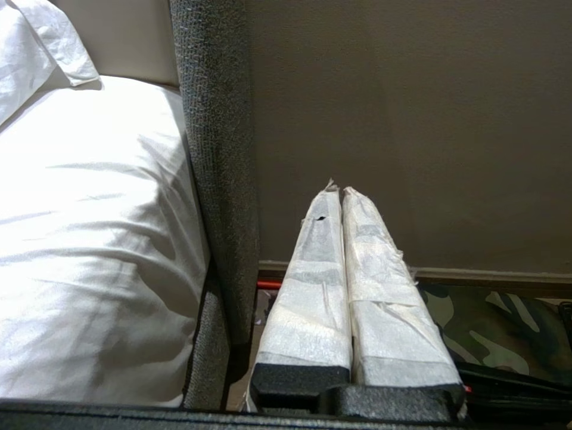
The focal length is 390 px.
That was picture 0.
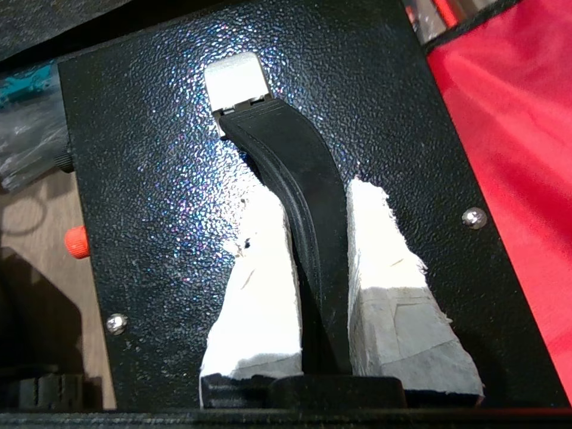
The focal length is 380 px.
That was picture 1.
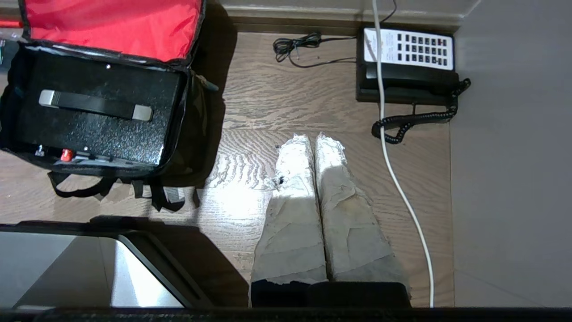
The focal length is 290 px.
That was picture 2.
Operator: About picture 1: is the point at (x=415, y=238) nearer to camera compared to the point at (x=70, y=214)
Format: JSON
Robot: {"answer": true}
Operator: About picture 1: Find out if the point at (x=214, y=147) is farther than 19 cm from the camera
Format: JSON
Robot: {"answer": false}
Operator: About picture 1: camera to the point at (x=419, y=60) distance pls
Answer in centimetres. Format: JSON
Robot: {"answer_cm": 13.5}
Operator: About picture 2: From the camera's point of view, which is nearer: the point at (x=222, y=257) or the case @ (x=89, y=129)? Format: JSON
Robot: {"answer": "case @ (x=89, y=129)"}
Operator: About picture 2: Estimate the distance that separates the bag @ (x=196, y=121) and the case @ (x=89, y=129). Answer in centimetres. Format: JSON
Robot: {"answer_cm": 18.1}
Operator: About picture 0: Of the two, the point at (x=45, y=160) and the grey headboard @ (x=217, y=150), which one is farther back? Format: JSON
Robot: {"answer": "grey headboard @ (x=217, y=150)"}
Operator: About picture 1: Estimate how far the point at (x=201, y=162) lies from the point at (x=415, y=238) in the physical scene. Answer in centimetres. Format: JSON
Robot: {"answer_cm": 7.8}
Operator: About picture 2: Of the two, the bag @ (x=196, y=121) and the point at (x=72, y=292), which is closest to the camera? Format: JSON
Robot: {"answer": "point at (x=72, y=292)"}
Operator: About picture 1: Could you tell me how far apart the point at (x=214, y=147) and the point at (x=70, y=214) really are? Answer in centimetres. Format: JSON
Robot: {"answer_cm": 56.2}
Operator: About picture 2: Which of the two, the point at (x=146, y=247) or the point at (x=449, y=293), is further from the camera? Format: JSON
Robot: {"answer": "point at (x=449, y=293)"}
